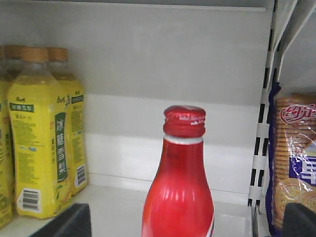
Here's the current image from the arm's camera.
Hey, is the slim red Coca-Cola can at pixel column 178, row 221 within 60mm of your fingertips right now? Yes or no?
no

